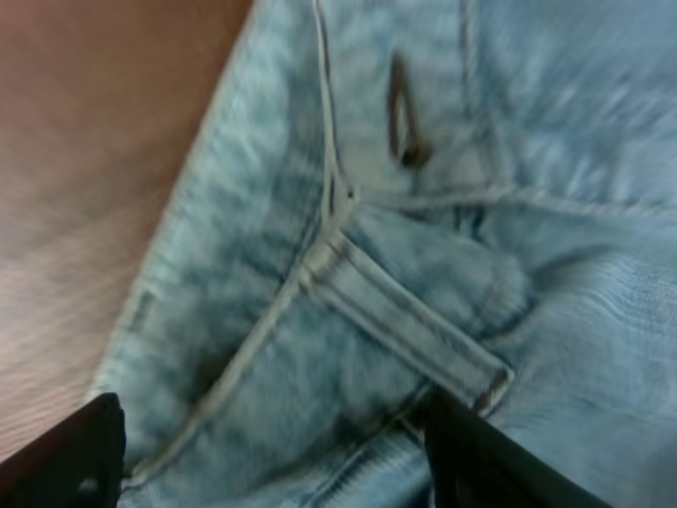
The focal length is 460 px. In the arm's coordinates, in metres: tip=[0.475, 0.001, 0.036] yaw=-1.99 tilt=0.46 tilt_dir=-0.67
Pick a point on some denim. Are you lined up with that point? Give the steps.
Denim: at (502, 275)
Spot straight below the gripper: (260, 365)
Offset right in the image: about 0.079 m
Offset up in the image: about 0.026 m
Image right, in the arm's axes = (cos(yaw), sin(yaw)) = (cos(-1.99), sin(-1.99)) = (-0.407, -0.913)
Image up, in the arm's axes = (-sin(yaw), cos(yaw)) = (0.913, -0.407)
Move = offset right * image right + offset up * image up = 0.079 * (-0.407, -0.913) + 0.026 * (0.913, -0.407) = (-0.008, -0.083) m
Goal = tip + move = (0.475, 0.001) + (-0.008, -0.083) = (0.467, -0.082) m
Distance to move = sqrt((-0.008)^2 + (-0.083)^2) = 0.083 m
Lined up (within 0.02 m)? 0.083 >= 0.02, so no
